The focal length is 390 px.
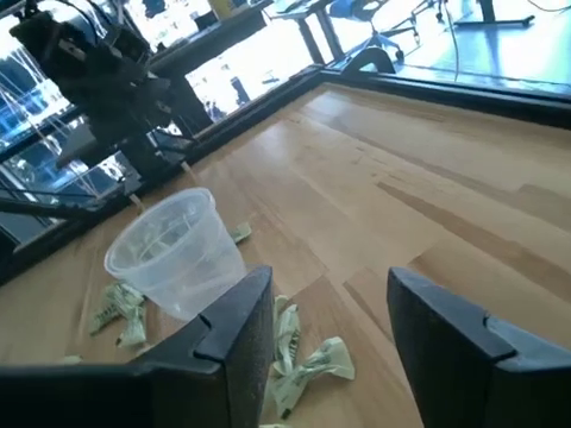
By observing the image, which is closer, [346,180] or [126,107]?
[346,180]

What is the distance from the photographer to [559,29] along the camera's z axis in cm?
201.5

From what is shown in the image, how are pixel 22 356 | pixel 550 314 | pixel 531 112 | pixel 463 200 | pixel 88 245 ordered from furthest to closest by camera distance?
pixel 88 245, pixel 22 356, pixel 531 112, pixel 463 200, pixel 550 314

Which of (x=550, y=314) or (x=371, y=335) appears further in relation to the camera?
(x=371, y=335)

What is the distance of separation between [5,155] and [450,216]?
10.345 ft

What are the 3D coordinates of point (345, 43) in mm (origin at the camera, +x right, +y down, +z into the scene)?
(483, -1366, 3074)

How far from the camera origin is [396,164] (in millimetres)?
398

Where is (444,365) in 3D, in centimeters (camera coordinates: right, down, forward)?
(3.0, 2.9, 7.3)

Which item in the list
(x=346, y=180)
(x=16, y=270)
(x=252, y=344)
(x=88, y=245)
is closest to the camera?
(x=252, y=344)

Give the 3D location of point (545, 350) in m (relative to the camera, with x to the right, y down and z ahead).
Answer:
(0.042, 0.022, 0.060)

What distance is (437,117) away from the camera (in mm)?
434

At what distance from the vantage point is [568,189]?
0.268m

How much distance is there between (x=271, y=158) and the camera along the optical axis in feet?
1.852

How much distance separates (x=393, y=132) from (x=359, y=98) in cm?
15.8

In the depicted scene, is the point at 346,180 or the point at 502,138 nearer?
the point at 502,138

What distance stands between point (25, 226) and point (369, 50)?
2431 millimetres

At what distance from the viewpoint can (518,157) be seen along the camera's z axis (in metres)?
0.319

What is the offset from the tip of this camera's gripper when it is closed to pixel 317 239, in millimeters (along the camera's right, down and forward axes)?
(17, 5, 255)

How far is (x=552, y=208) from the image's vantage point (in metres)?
0.262

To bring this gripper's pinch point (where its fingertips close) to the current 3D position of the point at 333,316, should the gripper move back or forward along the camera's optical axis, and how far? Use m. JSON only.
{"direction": "forward", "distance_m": 0.173}

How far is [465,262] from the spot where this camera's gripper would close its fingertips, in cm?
19.0

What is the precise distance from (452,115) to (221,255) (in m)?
0.294

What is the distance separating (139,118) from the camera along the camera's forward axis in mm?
579

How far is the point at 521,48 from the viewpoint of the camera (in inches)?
80.97

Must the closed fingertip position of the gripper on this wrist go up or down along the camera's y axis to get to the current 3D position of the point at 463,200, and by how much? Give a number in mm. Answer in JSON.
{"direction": "up", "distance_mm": 30}

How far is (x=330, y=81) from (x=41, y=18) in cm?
44.9

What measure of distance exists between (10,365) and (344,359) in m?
0.423
